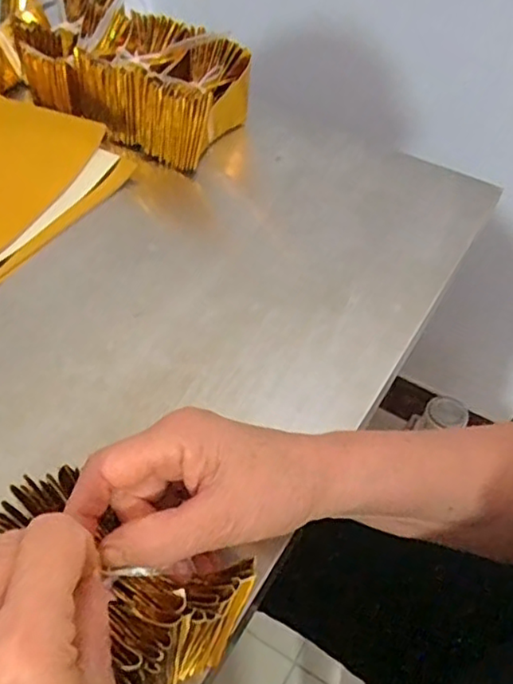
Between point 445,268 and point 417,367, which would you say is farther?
point 417,367

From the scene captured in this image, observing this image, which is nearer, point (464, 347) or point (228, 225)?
point (228, 225)

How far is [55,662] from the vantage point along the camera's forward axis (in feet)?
0.64

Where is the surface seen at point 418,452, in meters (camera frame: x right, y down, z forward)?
(0.084, 0.057, 0.325)

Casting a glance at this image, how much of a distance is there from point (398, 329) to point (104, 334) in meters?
0.21

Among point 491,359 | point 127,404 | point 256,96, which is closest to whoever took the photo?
point 127,404

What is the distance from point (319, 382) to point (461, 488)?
0.420 feet

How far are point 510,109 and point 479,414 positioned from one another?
57.4 cm

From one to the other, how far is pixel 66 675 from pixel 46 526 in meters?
0.05

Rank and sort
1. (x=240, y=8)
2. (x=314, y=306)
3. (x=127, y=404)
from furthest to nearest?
(x=240, y=8) > (x=314, y=306) > (x=127, y=404)

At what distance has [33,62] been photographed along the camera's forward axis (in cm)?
54.2

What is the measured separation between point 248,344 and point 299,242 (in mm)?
114

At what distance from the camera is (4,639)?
0.19 m

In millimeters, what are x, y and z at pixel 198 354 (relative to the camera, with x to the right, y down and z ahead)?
(-41, 9, 435)

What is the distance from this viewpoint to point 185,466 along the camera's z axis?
0.29m

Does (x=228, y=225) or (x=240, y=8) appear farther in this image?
(x=240, y=8)

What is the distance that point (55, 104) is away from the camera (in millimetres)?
567

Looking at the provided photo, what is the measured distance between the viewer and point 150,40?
1.919ft

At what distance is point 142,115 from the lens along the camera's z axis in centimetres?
54.0

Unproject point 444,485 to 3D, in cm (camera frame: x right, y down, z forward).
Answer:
(9.7, 7.4, 32.4)

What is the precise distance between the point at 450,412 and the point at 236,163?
58.6cm

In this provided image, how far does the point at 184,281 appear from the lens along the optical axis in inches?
19.29

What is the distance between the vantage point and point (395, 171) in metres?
0.56
